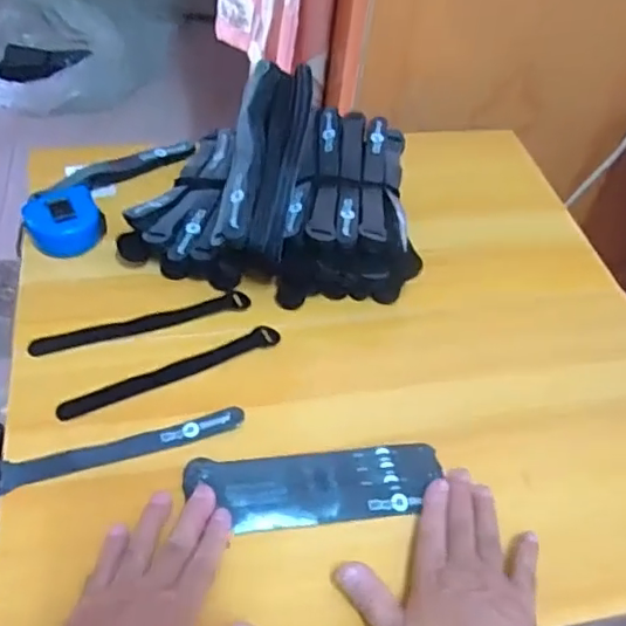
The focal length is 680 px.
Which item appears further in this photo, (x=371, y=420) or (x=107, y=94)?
(x=107, y=94)

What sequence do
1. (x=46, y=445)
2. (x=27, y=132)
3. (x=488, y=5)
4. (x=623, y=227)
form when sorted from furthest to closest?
(x=27, y=132)
(x=623, y=227)
(x=488, y=5)
(x=46, y=445)

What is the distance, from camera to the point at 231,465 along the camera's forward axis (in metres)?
0.525

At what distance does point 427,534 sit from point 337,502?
0.071m

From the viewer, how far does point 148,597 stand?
16.96 inches

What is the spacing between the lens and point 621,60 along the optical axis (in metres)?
0.923

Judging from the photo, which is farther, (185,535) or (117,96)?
(117,96)

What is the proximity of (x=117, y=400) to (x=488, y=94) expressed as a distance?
64.3 cm

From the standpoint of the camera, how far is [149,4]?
6.192ft

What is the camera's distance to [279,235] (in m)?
0.605

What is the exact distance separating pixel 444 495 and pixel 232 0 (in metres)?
0.830

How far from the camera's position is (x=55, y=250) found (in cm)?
65.8

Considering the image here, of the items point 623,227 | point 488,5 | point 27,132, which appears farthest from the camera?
point 27,132

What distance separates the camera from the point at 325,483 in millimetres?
529

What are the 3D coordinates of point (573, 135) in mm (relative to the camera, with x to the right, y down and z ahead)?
(381, -260, 993)

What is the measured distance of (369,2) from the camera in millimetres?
807

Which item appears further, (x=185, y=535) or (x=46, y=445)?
(x=46, y=445)

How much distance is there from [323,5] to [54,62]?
3.144ft

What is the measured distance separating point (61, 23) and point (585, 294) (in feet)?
5.727

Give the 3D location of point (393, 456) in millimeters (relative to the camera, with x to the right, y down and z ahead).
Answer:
(65, 116, 550)

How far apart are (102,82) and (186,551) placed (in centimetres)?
147.2

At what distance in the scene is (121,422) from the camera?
1.859 ft

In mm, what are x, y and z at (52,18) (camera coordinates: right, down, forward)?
(-731, -827, 1902)
